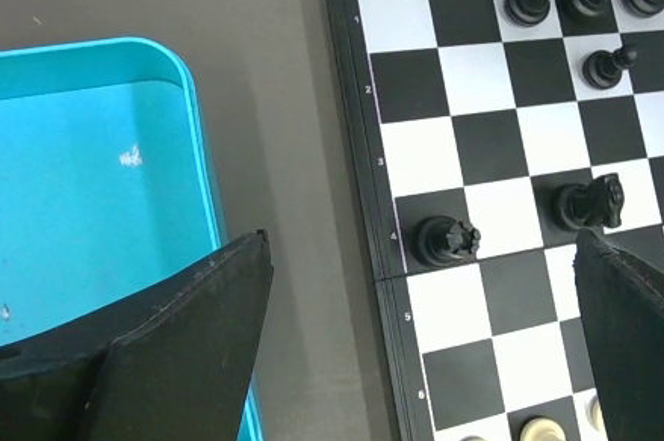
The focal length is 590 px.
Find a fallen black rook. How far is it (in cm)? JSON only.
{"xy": [442, 242], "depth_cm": 26.0}
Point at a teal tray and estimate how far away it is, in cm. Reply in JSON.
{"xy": [62, 201], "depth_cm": 25.7}
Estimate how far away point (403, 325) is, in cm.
26.9
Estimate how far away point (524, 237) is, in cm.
29.0
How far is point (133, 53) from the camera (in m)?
0.23
